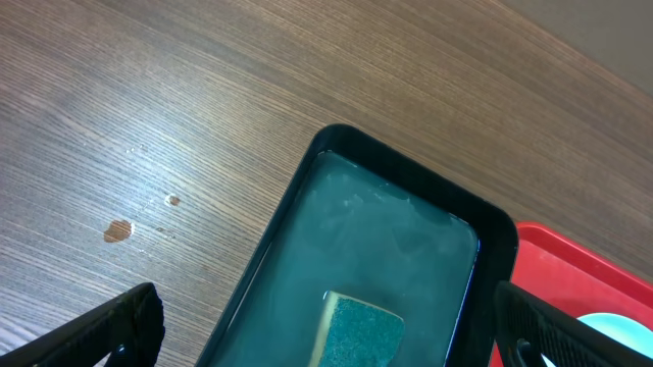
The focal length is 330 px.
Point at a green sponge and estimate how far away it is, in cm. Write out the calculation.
Position in the image: (361, 329)
Opposite edges: (319, 328), (397, 348)
Apparent span = √((397 - 319)² + (348 - 328)²) = 81 px
Actual span ≈ 5.7 cm
Distance from the camera = focal length × actual span / apparent span = 330 × 5.7 / 81 = 23.2 cm
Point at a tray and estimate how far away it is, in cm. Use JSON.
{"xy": [563, 273], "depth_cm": 31.3}
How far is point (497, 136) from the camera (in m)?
0.340
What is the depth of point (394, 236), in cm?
28.3
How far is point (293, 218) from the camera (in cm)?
26.6
